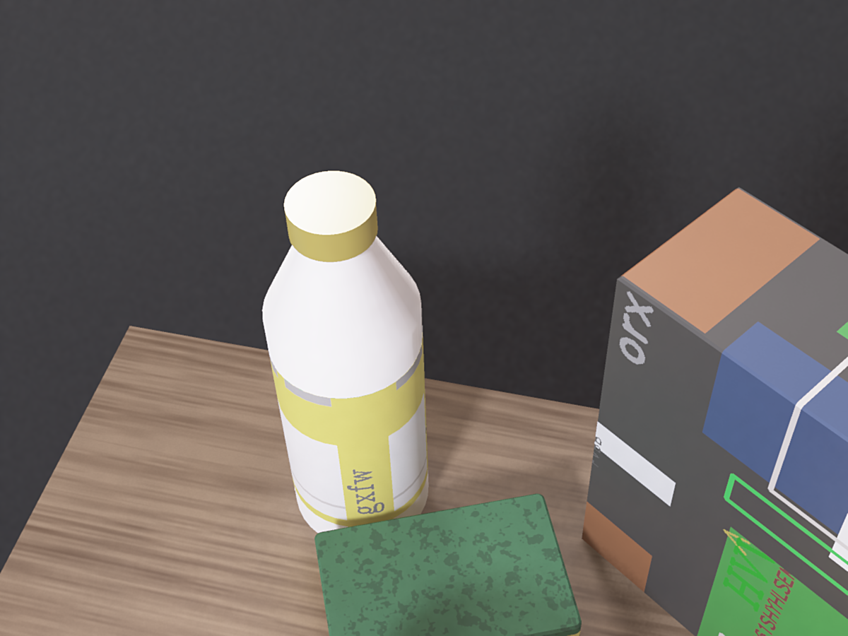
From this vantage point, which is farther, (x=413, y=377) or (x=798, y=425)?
(x=413, y=377)

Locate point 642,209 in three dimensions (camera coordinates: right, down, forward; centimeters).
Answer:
(15.7, -7.8, 89.1)

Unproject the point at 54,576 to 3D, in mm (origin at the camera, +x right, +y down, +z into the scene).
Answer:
(-152, 107, 512)

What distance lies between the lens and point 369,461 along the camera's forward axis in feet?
1.548

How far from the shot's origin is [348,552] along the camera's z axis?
18.94 inches

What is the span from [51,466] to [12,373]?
0.115m

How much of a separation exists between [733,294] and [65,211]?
19.77 inches

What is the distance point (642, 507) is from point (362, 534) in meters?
0.109

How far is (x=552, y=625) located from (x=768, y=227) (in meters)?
0.166

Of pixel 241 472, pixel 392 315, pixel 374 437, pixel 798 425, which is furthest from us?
pixel 241 472

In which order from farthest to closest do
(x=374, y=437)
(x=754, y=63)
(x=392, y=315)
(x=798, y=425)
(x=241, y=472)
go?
(x=754, y=63) > (x=241, y=472) > (x=374, y=437) > (x=392, y=315) > (x=798, y=425)

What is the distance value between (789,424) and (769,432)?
0.42 inches

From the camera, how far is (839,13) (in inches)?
31.34

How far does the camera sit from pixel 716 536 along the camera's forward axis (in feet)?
1.424

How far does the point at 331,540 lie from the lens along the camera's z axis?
485 mm

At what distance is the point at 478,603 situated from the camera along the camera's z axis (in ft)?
1.527

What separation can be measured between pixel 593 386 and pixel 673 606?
559mm

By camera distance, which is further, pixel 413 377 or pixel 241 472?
pixel 241 472

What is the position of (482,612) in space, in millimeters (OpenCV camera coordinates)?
(22, 110, 463)

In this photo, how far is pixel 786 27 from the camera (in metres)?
0.794

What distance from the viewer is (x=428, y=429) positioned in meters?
0.556

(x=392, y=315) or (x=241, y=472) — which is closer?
(x=392, y=315)

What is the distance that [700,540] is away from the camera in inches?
17.46
